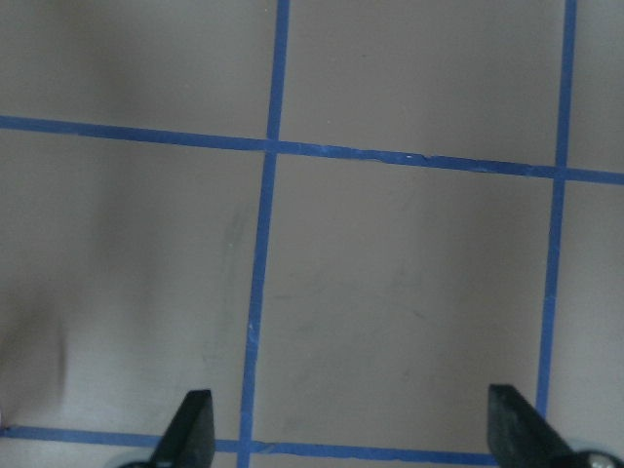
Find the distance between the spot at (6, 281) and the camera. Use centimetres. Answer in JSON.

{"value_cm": 34.9}

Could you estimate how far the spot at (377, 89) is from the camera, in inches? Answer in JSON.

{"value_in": 14.4}

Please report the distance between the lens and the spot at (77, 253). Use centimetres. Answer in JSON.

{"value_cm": 35.2}

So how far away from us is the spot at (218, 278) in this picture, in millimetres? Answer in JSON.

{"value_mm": 358}

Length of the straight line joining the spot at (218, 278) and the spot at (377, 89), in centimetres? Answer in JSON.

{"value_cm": 19.8}

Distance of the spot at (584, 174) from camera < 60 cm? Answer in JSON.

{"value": true}

